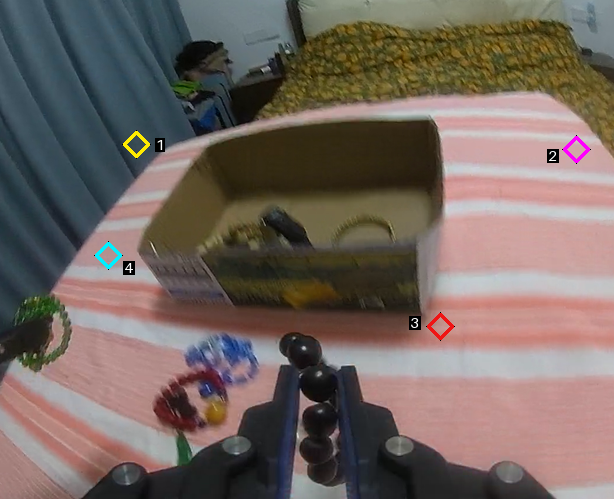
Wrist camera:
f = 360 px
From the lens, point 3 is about 28.0 centimetres away.
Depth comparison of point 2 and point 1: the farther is point 1.
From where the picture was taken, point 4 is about 51.4 centimetres away.
